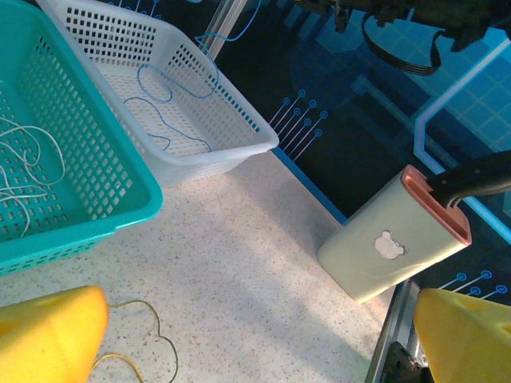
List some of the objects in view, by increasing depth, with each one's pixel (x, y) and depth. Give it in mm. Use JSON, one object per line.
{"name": "teal plastic basket", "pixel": [106, 187], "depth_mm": 332}
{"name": "black handled knife", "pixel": [489, 175], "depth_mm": 449}
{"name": "white plastic basket", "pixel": [184, 138], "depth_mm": 559}

